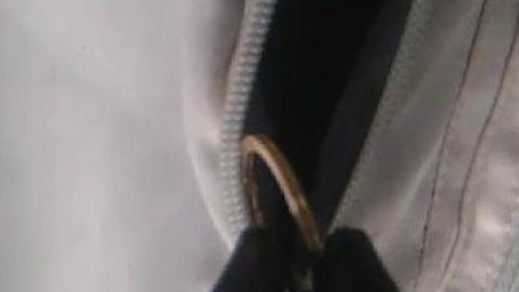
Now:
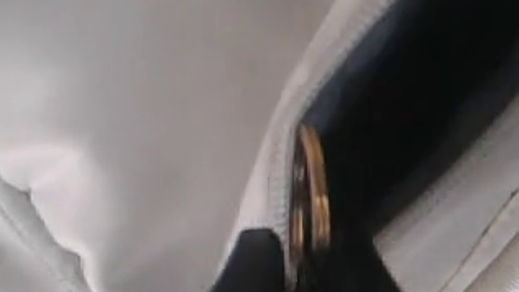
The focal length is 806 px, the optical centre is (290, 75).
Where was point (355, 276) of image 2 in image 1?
on the gripper
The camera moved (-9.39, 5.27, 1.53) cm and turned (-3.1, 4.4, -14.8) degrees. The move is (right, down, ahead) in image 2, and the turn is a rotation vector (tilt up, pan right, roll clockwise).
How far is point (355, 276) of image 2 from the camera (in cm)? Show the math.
In image 1: it moves with the camera, so can't triangulate
Depth ≈ 9.8 cm
